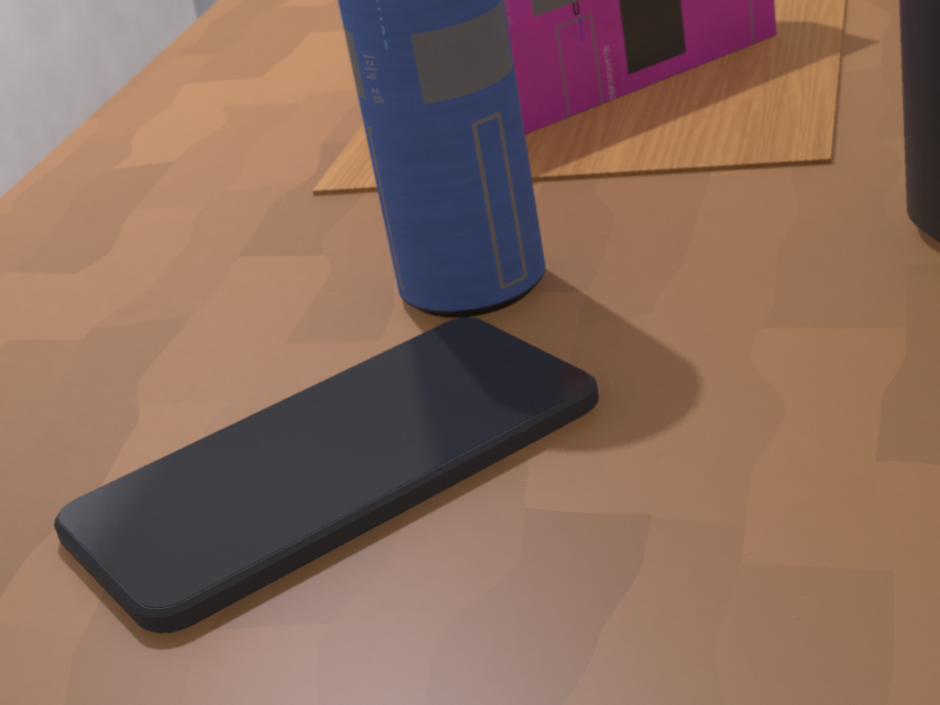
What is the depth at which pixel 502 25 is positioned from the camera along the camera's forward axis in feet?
1.678

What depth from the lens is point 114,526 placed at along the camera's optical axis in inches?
17.74

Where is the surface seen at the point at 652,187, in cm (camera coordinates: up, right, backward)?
(6.4, 7.1, -61.7)

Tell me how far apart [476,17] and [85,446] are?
18.6 centimetres

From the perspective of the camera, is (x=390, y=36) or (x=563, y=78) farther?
(x=563, y=78)

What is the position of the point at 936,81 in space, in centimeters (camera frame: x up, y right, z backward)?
(8.5, 14.7, -50.0)

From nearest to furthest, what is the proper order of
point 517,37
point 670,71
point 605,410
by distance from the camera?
point 605,410 < point 517,37 < point 670,71

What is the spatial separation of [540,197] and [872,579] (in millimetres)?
275

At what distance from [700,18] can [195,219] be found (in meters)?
0.244

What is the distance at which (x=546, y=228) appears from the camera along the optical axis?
0.600m

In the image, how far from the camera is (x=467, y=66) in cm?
50.2

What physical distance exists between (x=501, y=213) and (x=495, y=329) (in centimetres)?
4.0

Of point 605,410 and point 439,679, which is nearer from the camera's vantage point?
point 439,679

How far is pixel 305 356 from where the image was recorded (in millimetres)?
541

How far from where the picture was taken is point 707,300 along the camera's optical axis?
529 mm

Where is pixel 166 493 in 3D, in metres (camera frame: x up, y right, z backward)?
(-0.041, -0.088, -0.461)

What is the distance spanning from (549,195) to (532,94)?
7.0 centimetres

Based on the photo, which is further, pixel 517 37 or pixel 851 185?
pixel 517 37

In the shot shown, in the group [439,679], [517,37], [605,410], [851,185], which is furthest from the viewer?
[517,37]

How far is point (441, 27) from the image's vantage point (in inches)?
19.45

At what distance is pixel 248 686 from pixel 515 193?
20.7cm

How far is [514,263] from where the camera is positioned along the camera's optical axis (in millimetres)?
539

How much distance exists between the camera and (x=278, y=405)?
49.6 cm
